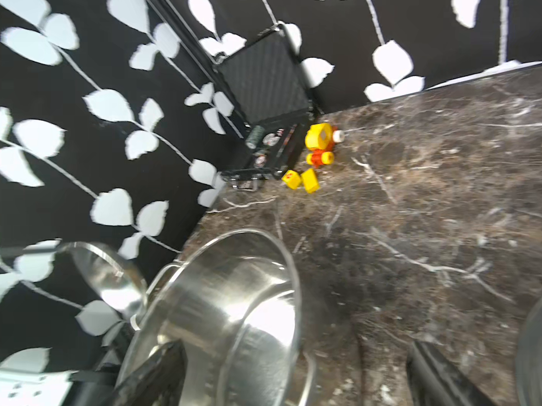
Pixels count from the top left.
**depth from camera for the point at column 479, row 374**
about 24.2 centimetres

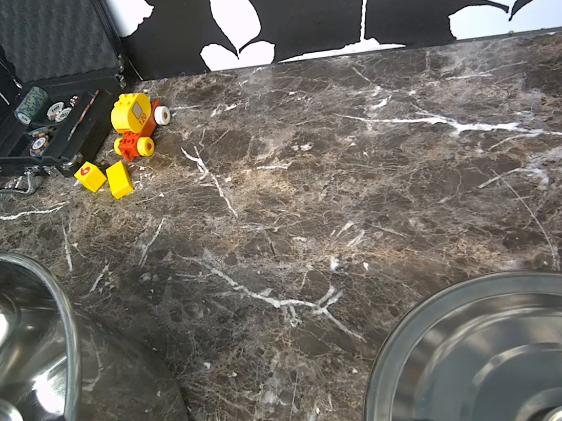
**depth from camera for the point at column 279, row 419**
about 28.1 centimetres

